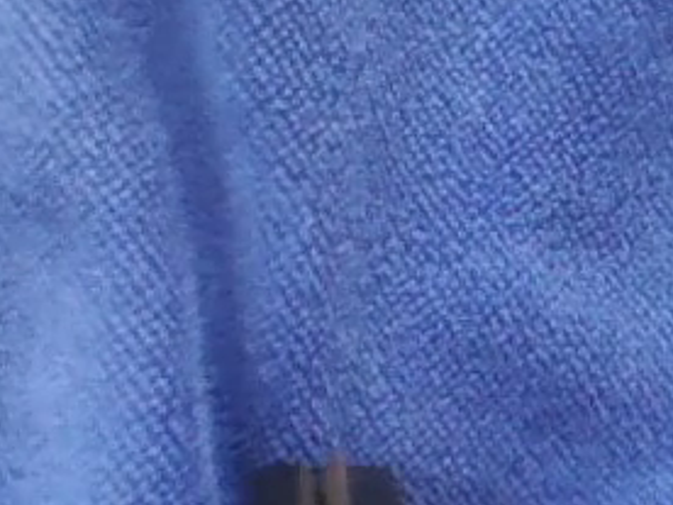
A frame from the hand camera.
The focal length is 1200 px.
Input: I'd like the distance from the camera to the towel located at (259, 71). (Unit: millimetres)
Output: 120
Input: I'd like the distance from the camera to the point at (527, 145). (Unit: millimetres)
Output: 127
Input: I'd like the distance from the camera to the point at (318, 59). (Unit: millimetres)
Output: 122
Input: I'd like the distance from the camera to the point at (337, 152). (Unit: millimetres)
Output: 121
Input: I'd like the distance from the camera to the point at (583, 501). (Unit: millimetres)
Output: 124
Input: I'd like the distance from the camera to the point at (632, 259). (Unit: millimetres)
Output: 129
